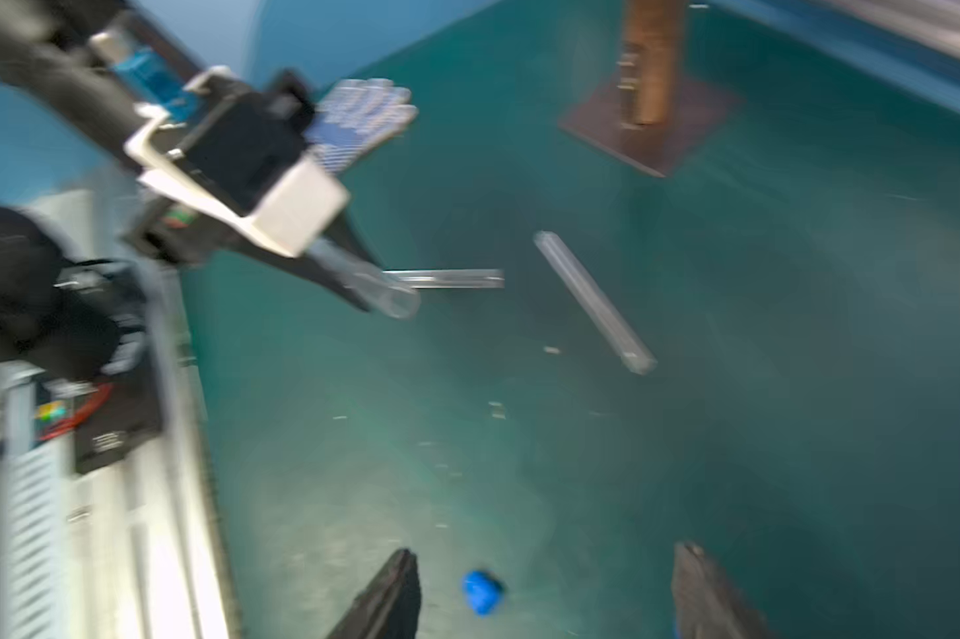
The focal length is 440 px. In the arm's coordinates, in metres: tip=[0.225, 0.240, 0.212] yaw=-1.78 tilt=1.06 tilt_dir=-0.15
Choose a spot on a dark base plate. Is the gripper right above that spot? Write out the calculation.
Dark base plate: at (652, 148)
Where the gripper would land: (570, 622)
Gap right in the image ≈ 0.096 m
Gap up in the image ≈ 0.387 m
Image right, in the arm's axes = (cos(yaw), sin(yaw)) = (cos(-1.78), sin(-1.78)) = (-0.208, -0.978)
Image up, in the arm's axes = (-sin(yaw), cos(yaw)) = (0.978, -0.208)
Move = gap right × image right + gap up × image up = 0.096 × (-0.208, -0.978) + 0.387 × (0.978, -0.208) = (0.359, -0.174) m
Goal = tip + move = (0.225, 0.240) + (0.359, -0.174) = (0.584, 0.066) m
Distance to move = √(0.359² + (-0.174)²) = 0.399 m
Lined up (within 0.02 m)? 0.399 ≥ 0.02, so no
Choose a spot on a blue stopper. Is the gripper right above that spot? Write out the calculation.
Blue stopper: at (480, 588)
Where the gripper would land: (570, 622)
Gap right in the image ≈ -0.056 m
Gap up in the image ≈ 0.017 m
Image right, in the arm's axes = (cos(yaw), sin(yaw)) = (cos(-1.78), sin(-1.78)) = (-0.208, -0.978)
Image up, in the arm's axes = (-sin(yaw), cos(yaw)) = (0.978, -0.208)
Move = gap right × image right + gap up × image up = -0.056 × (-0.208, -0.978) + 0.017 × (0.978, -0.208) = (0.028, 0.051) m
Goal = tip + move = (0.225, 0.240) + (0.028, 0.051) = (0.253, 0.291) m
Distance to move = √(0.028² + 0.051²) = 0.058 m
Lined up (within 0.02 m)? 0.058 ≥ 0.02, so no
